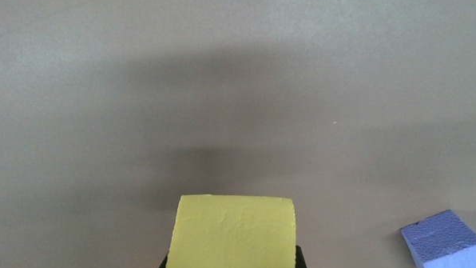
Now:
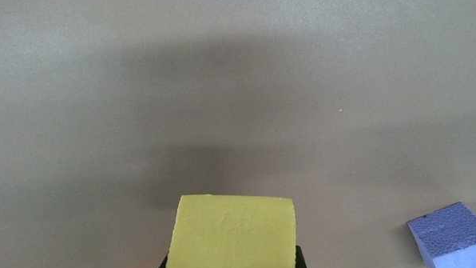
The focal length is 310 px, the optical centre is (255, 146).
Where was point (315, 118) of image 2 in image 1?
[311, 130]
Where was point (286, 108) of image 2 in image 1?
[284, 120]
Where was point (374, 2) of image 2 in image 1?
[365, 23]
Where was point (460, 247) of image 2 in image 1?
[449, 252]
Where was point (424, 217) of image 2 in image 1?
[416, 224]
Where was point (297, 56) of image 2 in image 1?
[294, 72]
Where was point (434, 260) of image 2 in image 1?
[425, 265]
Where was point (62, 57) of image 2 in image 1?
[74, 72]
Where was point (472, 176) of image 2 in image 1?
[460, 184]
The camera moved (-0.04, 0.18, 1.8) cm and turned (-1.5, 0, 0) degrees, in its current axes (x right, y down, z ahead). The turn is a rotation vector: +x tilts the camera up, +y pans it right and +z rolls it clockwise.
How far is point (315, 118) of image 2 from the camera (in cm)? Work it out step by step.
In image 1: (311, 130)
Lens distortion: small
With the camera's turn undone = (311, 130) rotated by (1.5, 0, 0) degrees = (311, 122)
Shift in x = 311 - 315 = -4 px, too small to triangulate
Estimated depth ~ 29.9 cm
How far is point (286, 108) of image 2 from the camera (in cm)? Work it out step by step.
In image 1: (284, 120)
Lens distortion: small
With the camera's turn undone = (284, 120) rotated by (1.5, 0, 0) degrees = (284, 112)
Shift in y = 112 - 108 = 4 px, too small to triangulate
Estimated depth ~ 29.7 cm
